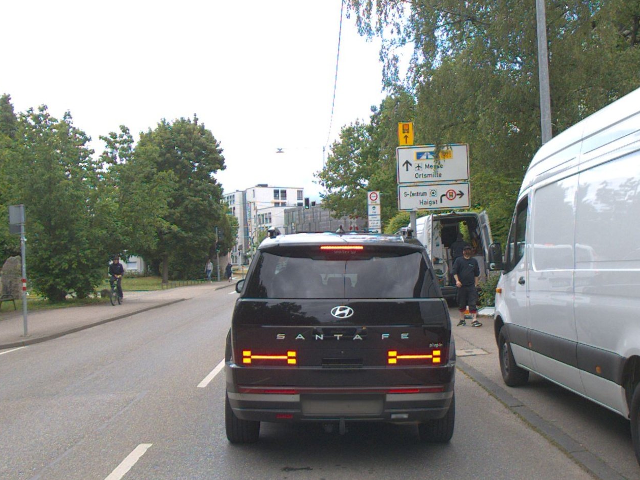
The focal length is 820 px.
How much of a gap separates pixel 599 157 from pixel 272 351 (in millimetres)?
2934

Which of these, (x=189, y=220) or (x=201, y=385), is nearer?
(x=201, y=385)

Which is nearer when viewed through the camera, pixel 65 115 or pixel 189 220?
pixel 65 115

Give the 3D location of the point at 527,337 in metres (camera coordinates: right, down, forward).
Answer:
(2.21, 0.99, 8.67)

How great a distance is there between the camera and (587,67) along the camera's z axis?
59.3ft

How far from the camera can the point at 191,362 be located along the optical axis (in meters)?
12.4

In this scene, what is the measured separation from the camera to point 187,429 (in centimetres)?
741

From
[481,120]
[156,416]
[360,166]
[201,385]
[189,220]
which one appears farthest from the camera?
[360,166]

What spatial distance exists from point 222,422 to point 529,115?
13827 millimetres

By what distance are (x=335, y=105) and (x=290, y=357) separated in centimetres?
2091

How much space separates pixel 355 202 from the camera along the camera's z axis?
61.7 metres

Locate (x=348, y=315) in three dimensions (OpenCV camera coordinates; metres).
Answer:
(0.21, 0.52, 5.92)

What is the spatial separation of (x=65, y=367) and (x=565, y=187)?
28.7ft

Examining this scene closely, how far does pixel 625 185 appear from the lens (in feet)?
19.1

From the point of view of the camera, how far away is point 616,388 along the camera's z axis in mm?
6043

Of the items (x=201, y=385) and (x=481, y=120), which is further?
(x=481, y=120)

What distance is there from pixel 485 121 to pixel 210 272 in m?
45.1

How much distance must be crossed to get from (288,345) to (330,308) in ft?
1.34

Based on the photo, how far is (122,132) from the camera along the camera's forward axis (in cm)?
3445

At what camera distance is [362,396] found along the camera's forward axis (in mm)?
5991

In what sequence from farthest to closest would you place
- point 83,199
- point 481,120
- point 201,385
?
point 83,199 > point 481,120 > point 201,385

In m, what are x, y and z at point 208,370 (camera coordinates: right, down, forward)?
(-1.55, 1.73, 11.40)

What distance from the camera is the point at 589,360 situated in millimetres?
6576
